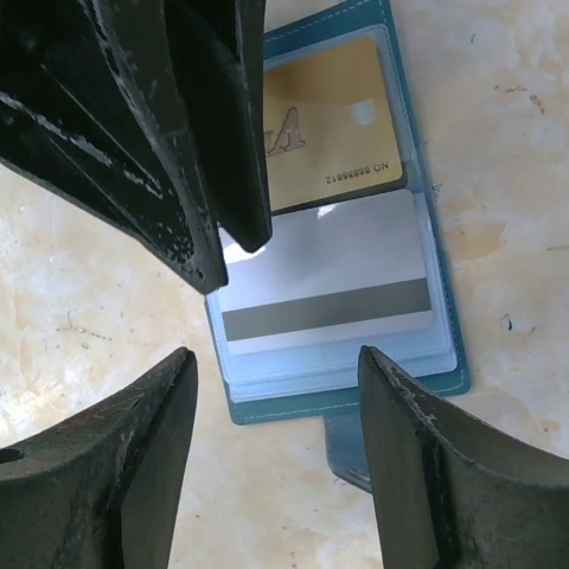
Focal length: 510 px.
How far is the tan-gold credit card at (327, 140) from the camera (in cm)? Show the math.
True span ≈ 6.1 cm
Opposite edges: (308, 52), (339, 195)
Apparent span = √((339 - 308)² + (195 - 52)²) = 146 px
Depth = focal length · true span / apparent span = 510 · 6.1 / 146 = 21.3 cm
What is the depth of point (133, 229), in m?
0.15
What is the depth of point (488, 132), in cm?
19.7
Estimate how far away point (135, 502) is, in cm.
8.8
